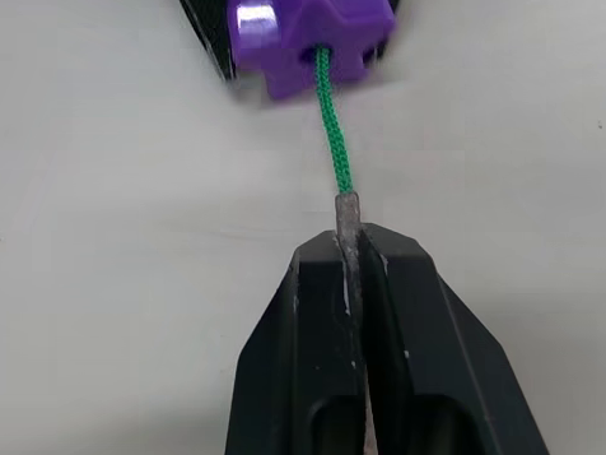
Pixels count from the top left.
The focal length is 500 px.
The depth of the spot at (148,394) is 9 cm.
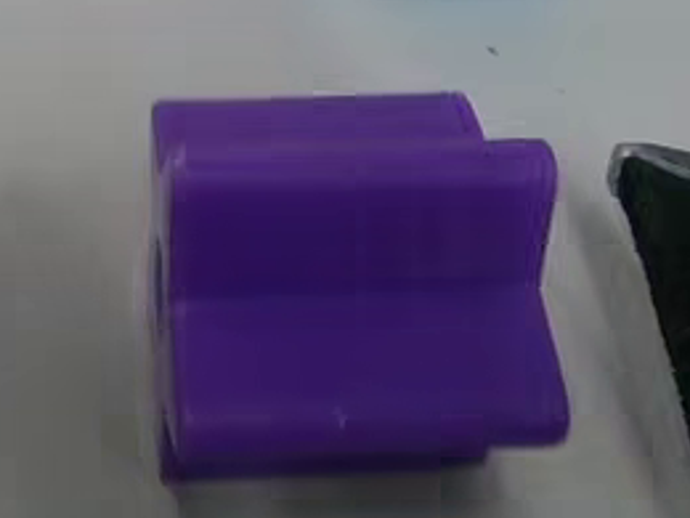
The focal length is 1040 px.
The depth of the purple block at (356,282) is 9 cm.
